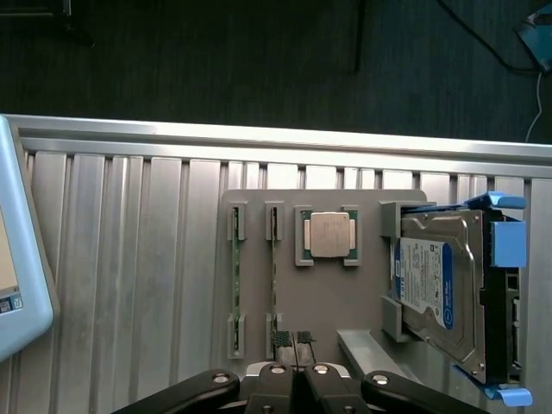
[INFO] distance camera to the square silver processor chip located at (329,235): 32.7cm.
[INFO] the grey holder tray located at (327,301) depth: 33.9cm.
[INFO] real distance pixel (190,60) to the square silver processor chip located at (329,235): 111.1cm.
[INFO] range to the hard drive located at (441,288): 23.7cm.
